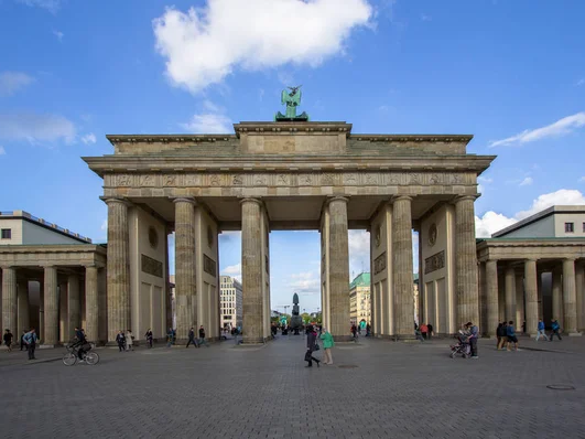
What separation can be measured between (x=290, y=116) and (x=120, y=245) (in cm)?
1795

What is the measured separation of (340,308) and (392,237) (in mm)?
7399

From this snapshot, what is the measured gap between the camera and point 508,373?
700 inches

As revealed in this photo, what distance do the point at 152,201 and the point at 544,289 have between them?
48925 mm

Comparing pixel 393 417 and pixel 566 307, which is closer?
pixel 393 417

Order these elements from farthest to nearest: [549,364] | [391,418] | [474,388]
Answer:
1. [549,364]
2. [474,388]
3. [391,418]

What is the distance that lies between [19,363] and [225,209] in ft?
76.0

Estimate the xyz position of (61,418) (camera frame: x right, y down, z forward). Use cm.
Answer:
(-484, 416, 1136)

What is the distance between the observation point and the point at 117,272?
4007 centimetres

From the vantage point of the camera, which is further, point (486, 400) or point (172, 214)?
point (172, 214)

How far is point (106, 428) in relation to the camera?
1031 cm

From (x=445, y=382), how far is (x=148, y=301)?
110 feet

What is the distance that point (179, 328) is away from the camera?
39.4 m

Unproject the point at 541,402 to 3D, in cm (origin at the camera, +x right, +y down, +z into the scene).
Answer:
(557, 408, 1209)

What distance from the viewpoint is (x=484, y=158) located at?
4052 centimetres

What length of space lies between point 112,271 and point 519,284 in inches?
1652

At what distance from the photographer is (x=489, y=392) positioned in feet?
45.0

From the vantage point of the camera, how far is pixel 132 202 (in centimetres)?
4188

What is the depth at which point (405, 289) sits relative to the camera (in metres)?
40.7

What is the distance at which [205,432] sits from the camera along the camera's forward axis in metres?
9.70

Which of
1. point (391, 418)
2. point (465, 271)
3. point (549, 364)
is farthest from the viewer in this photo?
point (465, 271)

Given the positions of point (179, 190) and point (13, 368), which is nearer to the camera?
point (13, 368)

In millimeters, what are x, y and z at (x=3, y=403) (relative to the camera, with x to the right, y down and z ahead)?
(-7202, 4576, 13561)
